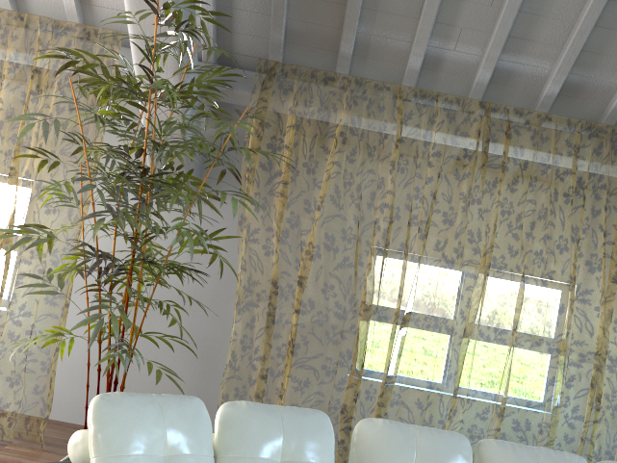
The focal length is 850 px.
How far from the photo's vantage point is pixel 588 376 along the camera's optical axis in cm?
1019

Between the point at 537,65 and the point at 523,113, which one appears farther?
the point at 523,113

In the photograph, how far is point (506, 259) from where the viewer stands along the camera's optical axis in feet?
35.3

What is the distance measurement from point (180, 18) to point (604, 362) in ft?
37.0

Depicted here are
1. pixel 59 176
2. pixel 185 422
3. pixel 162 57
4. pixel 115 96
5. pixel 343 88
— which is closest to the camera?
pixel 185 422

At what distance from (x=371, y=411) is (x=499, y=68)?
18.7 ft

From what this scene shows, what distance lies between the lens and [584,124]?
423 inches

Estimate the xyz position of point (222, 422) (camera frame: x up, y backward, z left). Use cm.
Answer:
(-71, -317, 32)

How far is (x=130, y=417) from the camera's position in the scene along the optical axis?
2.88 m

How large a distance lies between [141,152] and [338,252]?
7468 mm

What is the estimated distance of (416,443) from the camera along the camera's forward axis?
3277mm

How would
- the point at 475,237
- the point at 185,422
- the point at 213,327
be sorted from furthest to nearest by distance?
the point at 475,237, the point at 213,327, the point at 185,422

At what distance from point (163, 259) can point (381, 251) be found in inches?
280

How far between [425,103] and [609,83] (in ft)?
20.4

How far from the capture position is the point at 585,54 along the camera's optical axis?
16.2 feet

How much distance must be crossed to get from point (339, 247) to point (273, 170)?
1.51m

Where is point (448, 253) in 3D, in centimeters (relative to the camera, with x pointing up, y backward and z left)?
(-28, -1085, -178)

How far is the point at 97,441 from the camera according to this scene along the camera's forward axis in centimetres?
280

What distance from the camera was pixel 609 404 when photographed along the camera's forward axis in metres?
9.89

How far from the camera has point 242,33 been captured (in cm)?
529

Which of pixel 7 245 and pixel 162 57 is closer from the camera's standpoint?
pixel 162 57

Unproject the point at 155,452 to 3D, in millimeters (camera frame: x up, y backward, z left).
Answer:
(-744, -2887, 514)

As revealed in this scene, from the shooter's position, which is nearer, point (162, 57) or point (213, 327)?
point (162, 57)
